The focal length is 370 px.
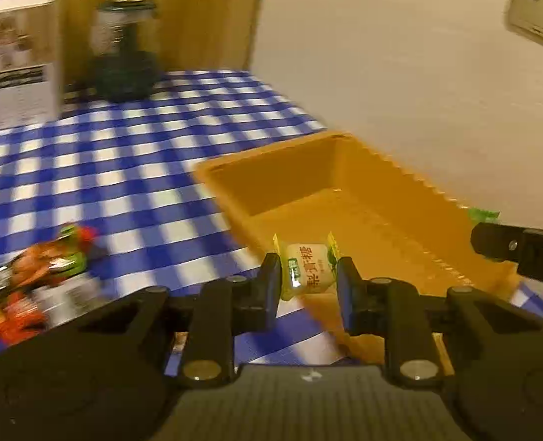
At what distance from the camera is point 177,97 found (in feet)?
1.960

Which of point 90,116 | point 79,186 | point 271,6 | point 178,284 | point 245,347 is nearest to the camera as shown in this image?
point 245,347

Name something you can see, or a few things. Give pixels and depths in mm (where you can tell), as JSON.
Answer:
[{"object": "cream wall", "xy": [469, 98], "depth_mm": 358}, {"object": "orange tray", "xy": [270, 183], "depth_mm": 386}, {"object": "dark glass jar", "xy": [123, 50]}, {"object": "yellow wrapped candy", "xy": [308, 268], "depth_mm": 148}, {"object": "white box", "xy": [17, 57], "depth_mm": 395}]

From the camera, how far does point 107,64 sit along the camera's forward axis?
506mm

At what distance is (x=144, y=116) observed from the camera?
1.733 ft

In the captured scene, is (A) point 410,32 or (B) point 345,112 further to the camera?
(B) point 345,112

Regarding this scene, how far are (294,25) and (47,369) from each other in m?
0.661

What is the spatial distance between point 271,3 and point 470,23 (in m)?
0.434

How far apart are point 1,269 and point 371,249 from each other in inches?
13.82

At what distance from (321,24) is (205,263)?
0.433 meters

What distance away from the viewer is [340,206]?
0.422 metres

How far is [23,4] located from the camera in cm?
35.9

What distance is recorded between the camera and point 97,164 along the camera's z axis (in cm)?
42.0

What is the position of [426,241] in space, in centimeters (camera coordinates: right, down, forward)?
(16.4, 2.5, 37.1)

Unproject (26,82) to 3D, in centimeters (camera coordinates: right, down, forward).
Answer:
(-36.2, -18.3, 42.4)

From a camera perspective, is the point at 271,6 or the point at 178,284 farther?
the point at 271,6

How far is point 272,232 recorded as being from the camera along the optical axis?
0.373 metres

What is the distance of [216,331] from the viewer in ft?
0.259
